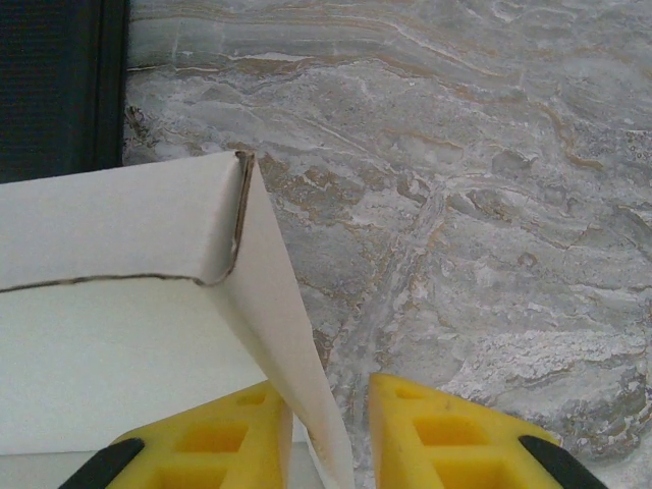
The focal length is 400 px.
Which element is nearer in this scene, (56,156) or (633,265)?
(56,156)

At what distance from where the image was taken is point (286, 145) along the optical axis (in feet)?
1.067

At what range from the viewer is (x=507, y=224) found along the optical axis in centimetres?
31.3

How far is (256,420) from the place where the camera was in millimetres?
70

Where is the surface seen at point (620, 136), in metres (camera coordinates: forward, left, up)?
(0.317, -0.236, 0.088)

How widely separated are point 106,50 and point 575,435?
457 millimetres

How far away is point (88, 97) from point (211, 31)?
4.74 inches

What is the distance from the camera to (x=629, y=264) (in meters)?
0.307

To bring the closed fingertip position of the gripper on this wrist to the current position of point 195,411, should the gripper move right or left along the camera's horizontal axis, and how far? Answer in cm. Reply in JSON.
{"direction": "left", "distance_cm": 2.6}

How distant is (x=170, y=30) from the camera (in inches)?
13.32

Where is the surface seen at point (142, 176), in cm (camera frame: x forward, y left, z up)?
(6.2, 2.9, 1.1)

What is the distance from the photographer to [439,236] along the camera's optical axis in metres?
0.314

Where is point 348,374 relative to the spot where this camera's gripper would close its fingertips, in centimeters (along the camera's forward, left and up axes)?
(21.3, -1.5, -6.4)

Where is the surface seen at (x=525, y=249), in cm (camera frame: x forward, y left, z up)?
(31.1, -15.5, -0.3)

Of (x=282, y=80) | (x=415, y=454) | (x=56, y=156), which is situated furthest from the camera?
(x=282, y=80)

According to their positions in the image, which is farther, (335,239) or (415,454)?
(335,239)

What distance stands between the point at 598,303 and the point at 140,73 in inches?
16.40

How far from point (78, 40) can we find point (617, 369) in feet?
1.514

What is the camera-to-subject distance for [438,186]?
0.318 metres

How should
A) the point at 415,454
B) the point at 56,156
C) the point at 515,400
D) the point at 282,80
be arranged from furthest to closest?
the point at 282,80 > the point at 515,400 > the point at 56,156 > the point at 415,454

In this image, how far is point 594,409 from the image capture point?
297mm

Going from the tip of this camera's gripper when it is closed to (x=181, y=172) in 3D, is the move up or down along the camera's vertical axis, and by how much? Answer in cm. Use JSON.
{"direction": "up", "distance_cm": 4.7}

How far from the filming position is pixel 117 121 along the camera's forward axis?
31.1 cm

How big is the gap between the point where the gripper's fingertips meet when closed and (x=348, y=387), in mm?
225

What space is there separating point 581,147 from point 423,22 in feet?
0.541

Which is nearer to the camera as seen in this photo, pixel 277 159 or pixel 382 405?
pixel 382 405

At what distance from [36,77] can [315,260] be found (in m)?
0.232
